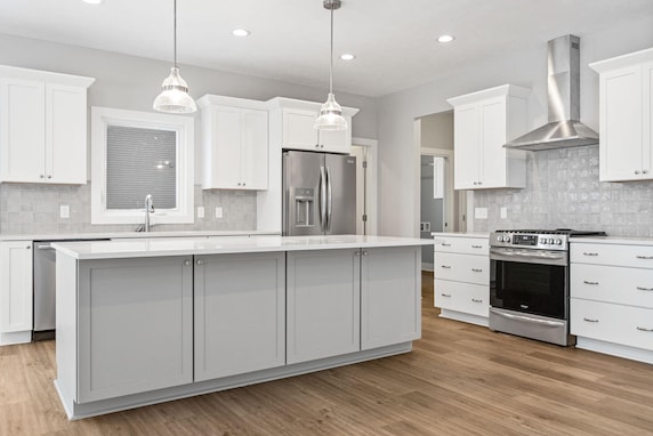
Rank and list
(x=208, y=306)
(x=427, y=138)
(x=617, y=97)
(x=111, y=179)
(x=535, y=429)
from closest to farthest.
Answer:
(x=535, y=429) → (x=208, y=306) → (x=617, y=97) → (x=111, y=179) → (x=427, y=138)

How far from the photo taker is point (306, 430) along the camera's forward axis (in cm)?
249

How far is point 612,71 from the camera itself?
393cm

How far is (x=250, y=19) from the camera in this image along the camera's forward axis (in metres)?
4.25

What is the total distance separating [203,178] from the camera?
219 inches

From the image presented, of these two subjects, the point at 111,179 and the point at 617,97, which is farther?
the point at 111,179

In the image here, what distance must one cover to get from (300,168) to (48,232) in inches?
100

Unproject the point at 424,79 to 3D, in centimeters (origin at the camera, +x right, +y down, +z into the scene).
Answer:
(117, -166, 606)

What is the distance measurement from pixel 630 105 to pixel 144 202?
179 inches

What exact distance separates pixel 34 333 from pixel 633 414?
4394 millimetres

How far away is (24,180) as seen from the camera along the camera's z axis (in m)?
4.39

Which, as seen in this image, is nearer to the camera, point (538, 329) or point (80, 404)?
point (80, 404)

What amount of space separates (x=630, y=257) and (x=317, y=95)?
4139 mm

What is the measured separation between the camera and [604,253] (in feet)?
12.3

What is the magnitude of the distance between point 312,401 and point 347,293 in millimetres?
802

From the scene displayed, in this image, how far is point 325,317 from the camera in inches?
133

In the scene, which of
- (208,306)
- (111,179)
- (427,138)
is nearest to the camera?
(208,306)

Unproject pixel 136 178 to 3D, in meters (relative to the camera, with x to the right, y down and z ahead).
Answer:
(-1.97, -0.41, 5.33)

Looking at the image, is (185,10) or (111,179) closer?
(185,10)

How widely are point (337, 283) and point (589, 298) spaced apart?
1993 mm

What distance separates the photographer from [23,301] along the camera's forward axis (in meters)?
4.24

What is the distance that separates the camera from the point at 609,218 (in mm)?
4306

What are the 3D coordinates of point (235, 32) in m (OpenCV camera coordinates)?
(-0.81, -1.65, 4.53)
